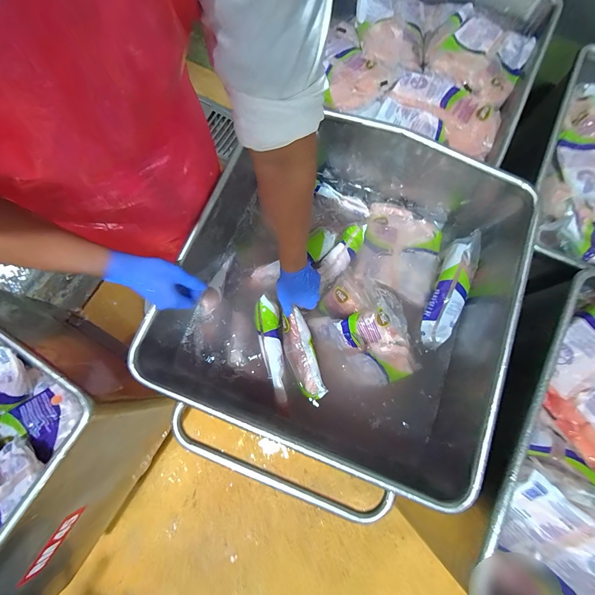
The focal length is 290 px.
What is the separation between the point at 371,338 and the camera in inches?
29.19

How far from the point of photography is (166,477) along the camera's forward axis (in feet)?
3.618

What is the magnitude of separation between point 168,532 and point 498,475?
3.625 ft

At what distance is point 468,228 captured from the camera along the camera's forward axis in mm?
807

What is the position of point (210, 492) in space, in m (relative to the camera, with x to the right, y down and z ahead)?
(-0.321, 0.724, 1.090)

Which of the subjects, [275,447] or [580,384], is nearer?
[580,384]

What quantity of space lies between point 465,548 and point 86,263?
30.44 inches

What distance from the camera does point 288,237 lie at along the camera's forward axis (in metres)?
0.464

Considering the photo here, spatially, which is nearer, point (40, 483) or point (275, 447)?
point (40, 483)

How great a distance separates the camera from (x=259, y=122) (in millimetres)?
299

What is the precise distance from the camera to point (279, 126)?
30.2 cm

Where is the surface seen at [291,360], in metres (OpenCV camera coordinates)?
(-0.016, 0.158, 0.742)

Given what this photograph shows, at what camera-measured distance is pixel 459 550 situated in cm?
52.8

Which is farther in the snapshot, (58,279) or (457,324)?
(58,279)

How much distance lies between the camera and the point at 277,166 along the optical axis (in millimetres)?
365

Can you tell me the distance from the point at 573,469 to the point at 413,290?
473 millimetres

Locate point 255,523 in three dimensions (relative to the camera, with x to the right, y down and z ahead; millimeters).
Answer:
(-152, 823, 1073)

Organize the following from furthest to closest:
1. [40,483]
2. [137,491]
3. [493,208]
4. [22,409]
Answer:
[137,491], [22,409], [493,208], [40,483]

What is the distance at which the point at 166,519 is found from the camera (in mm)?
1064

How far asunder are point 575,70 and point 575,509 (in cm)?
101.0

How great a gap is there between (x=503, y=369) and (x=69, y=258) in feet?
2.348

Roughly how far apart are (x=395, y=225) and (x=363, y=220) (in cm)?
9.5

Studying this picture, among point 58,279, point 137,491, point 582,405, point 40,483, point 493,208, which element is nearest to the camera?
point 40,483
